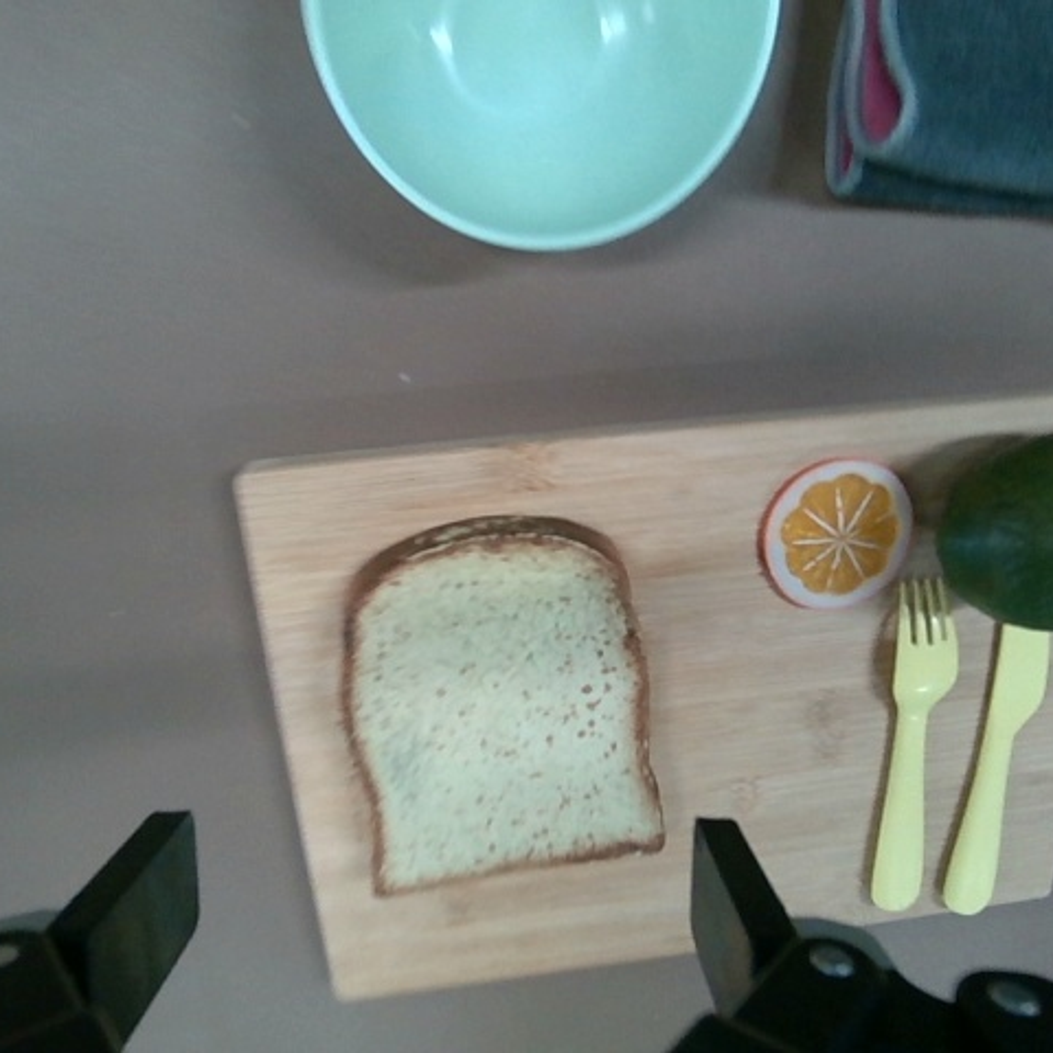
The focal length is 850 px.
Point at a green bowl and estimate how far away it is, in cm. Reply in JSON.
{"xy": [538, 121], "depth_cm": 26.0}
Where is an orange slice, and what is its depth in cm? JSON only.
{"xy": [836, 531], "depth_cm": 30.9}
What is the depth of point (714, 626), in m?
0.322
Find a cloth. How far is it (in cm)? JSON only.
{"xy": [1032, 108], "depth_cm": 25.7}
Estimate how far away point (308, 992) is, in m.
0.375
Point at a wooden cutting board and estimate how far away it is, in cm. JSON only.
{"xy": [773, 707], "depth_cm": 33.8}
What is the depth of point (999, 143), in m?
0.254
